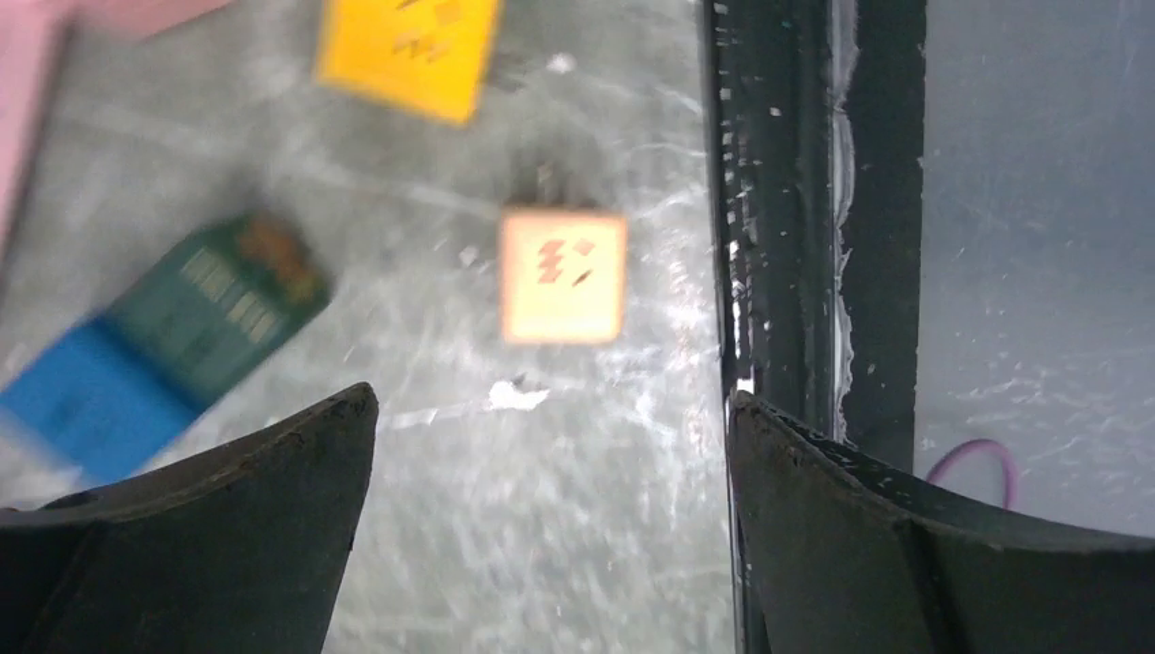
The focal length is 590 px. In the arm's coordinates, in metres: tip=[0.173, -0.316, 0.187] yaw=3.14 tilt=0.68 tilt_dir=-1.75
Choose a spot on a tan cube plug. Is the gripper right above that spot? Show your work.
Tan cube plug: pixel (563, 245)
Going straight down, the gripper lands at: (526, 312)
Offset right in the image ≈ 0.016 m
Offset up in the image ≈ 0.029 m
Image right, in the arm's axes = (cos(yaw), sin(yaw)) = (cos(3.14), sin(3.14)) = (-1.000, 0.002)
Image up, in the arm's axes = (-sin(yaw), cos(yaw)) = (-0.002, -1.000)
Move = offset right × image right + offset up × image up = 0.016 × (-1.000, 0.002) + 0.029 × (-0.002, -1.000) = (-0.016, -0.029) m
Target = tip + move = (0.173, -0.316) + (-0.016, -0.029) = (0.157, -0.345) m
Length of the move = √((-0.016)² + (-0.029)²) = 0.033 m
Lined up (within 0.02 m)? 0.033 ≥ 0.02, so no
